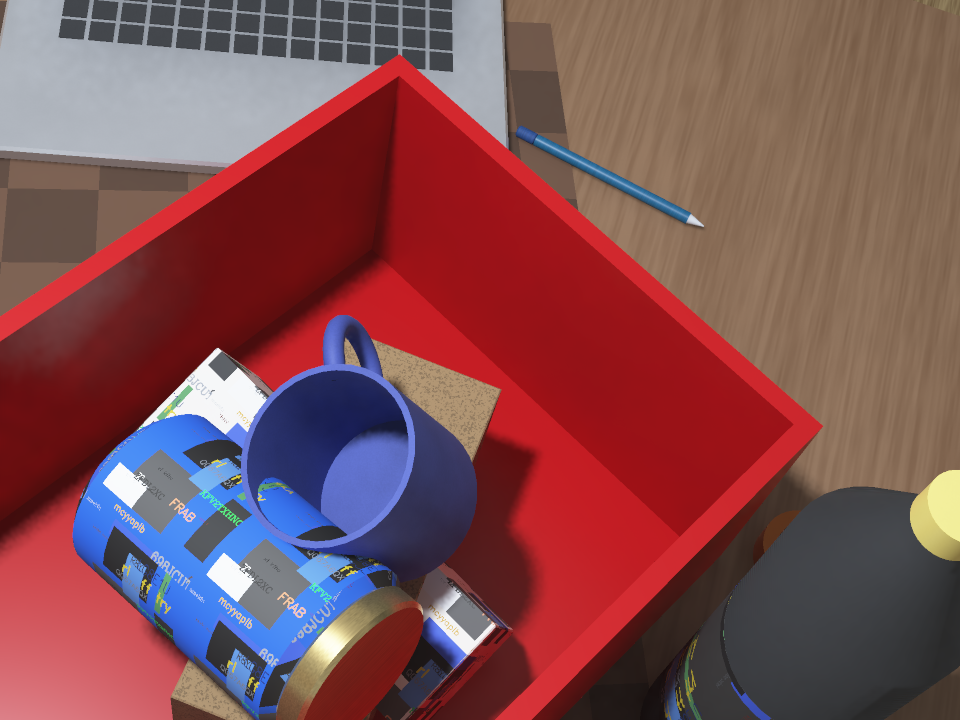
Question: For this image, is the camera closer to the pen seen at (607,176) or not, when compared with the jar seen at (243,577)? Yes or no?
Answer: no

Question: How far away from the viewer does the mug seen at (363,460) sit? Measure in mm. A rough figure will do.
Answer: 708mm

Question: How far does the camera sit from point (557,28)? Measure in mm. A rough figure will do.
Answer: 1037mm

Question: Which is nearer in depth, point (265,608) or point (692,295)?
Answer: point (265,608)

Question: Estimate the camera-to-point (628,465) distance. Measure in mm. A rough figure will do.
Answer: 839mm

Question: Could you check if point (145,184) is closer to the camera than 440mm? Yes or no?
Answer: no

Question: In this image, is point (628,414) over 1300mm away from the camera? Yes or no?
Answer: no

